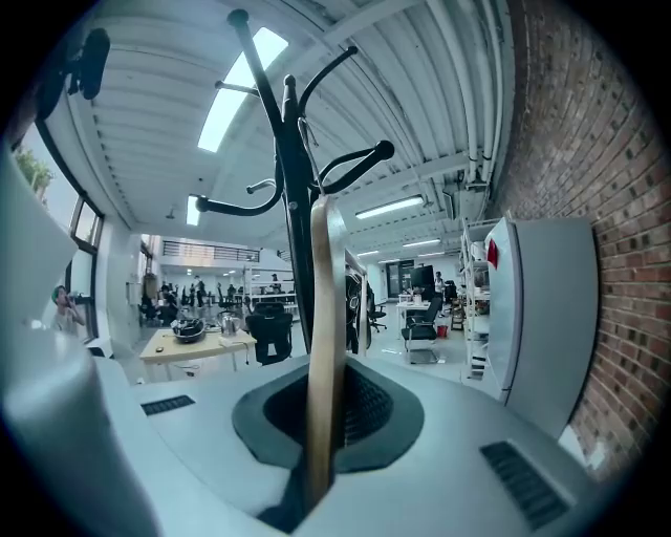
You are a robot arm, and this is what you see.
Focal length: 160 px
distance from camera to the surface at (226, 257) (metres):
3.78
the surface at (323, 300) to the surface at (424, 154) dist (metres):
2.59
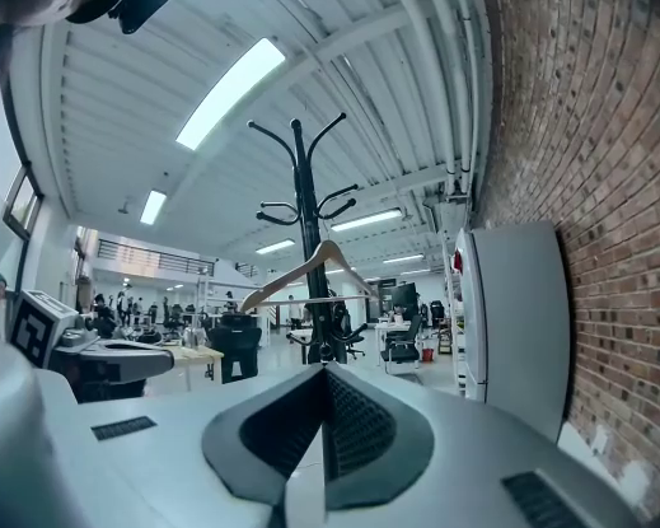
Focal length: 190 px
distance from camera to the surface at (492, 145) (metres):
1.33
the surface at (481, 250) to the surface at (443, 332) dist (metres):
3.76
